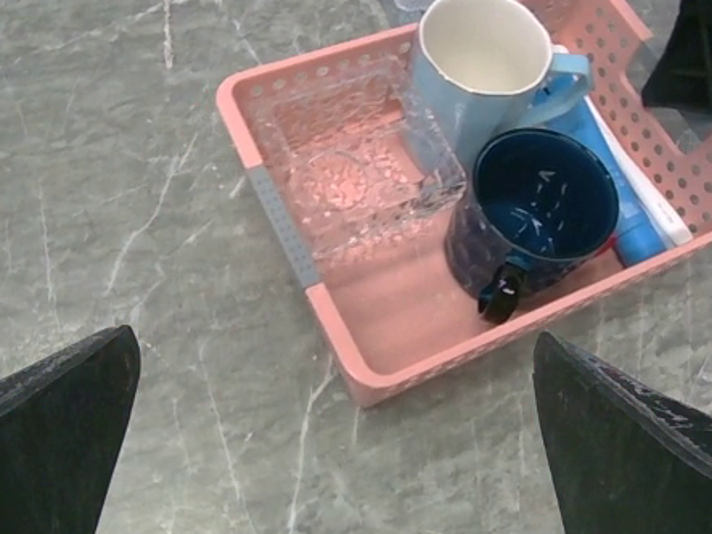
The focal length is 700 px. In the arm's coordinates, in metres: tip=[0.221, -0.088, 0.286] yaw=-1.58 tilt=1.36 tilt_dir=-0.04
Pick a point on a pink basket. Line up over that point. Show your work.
Pink basket: at (404, 325)
Where the gripper would land: (278, 514)
Gap right in the image: about 0.073 m
Gap up in the image: about 0.117 m
Image right, in the arm's axes = (cos(yaw), sin(yaw)) = (cos(-1.58), sin(-1.58)) = (-0.009, -1.000)
Image up, in the arm's axes = (-sin(yaw), cos(yaw)) = (1.000, -0.009)
Move = gap right * image right + gap up * image up = 0.073 * (-0.009, -1.000) + 0.117 * (1.000, -0.009) = (0.116, -0.074) m
Target = tip + move = (0.221, -0.088) + (0.116, -0.074) = (0.337, -0.162) m
Distance to move = sqrt(0.116^2 + (-0.074)^2) = 0.138 m
Already lined up (within 0.02 m)? 0.138 >= 0.02, so no
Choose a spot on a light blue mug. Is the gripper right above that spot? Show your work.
Light blue mug: at (484, 60)
Where the gripper would land: (278, 514)
Gap right in the image: about 0.114 m
Gap up in the image: about 0.275 m
Image right, in the arm's axes = (cos(yaw), sin(yaw)) = (cos(-1.58), sin(-1.58)) = (-0.009, -1.000)
Image up, in the arm's axes = (-sin(yaw), cos(yaw)) = (1.000, -0.009)
Move = gap right * image right + gap up * image up = 0.114 * (-0.009, -1.000) + 0.275 * (1.000, -0.009) = (0.274, -0.116) m
Target = tip + move = (0.221, -0.088) + (0.274, -0.116) = (0.495, -0.204) m
Distance to move = sqrt(0.274^2 + (-0.116)^2) = 0.298 m
Lined up (within 0.02 m)? 0.298 >= 0.02, so no
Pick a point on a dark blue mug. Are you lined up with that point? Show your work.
Dark blue mug: at (536, 216)
Where the gripper would land: (278, 514)
Gap right in the image: about 0.150 m
Gap up in the image: about 0.178 m
Image right, in the arm's axes = (cos(yaw), sin(yaw)) = (cos(-1.58), sin(-1.58)) = (-0.009, -1.000)
Image up, in the arm's axes = (-sin(yaw), cos(yaw)) = (1.000, -0.009)
Move = gap right * image right + gap up * image up = 0.150 * (-0.009, -1.000) + 0.178 * (1.000, -0.009) = (0.177, -0.152) m
Target = tip + move = (0.221, -0.088) + (0.177, -0.152) = (0.398, -0.240) m
Distance to move = sqrt(0.177^2 + (-0.152)^2) = 0.233 m
Lined up (within 0.02 m)? 0.233 >= 0.02, so no
